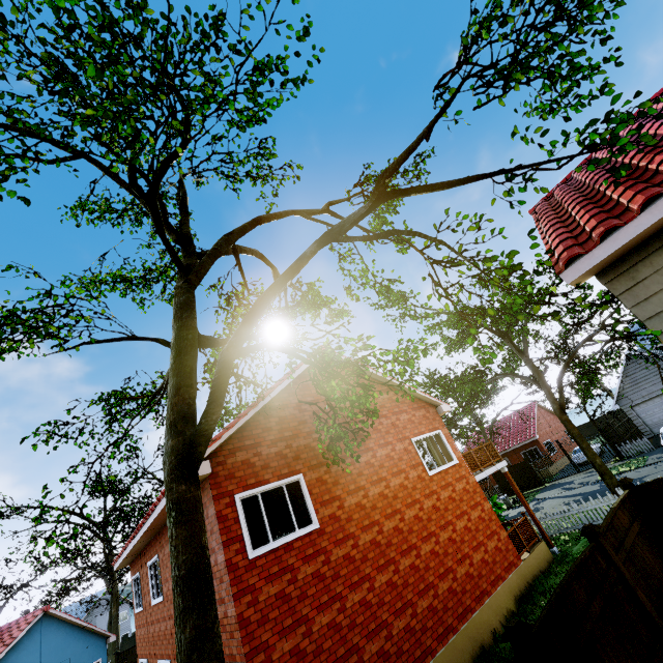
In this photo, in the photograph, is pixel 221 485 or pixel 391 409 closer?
pixel 221 485

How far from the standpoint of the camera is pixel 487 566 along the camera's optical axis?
10.9m

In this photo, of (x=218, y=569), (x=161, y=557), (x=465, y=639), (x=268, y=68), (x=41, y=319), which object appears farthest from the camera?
(x=161, y=557)

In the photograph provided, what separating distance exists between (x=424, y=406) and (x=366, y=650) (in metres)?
8.43

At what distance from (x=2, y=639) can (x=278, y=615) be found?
2507 cm

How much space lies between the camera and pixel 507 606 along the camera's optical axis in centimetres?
1034

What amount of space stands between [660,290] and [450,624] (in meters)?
9.68

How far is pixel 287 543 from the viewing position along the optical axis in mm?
8102

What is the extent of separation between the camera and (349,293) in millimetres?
13055

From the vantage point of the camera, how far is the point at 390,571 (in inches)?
356

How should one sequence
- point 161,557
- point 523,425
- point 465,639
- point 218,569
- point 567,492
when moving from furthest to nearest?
point 523,425, point 567,492, point 161,557, point 465,639, point 218,569

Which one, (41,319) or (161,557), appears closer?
(41,319)

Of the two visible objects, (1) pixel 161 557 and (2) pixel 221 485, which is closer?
(2) pixel 221 485

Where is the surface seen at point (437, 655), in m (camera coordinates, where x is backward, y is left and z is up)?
(-8.37, -2.68, -8.17)

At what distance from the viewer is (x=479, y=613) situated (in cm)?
968

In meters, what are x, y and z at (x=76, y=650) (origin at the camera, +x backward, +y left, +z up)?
(-22.08, 17.01, -21.22)

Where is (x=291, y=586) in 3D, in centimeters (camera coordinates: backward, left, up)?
(-759, 91, -585)

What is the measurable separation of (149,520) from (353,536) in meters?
6.26

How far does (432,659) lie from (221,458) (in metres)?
7.25

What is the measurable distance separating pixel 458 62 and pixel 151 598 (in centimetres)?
1846

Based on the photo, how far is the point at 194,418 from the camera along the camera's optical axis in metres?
6.05

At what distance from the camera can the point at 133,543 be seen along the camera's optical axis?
479 inches

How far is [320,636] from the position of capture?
7.31m
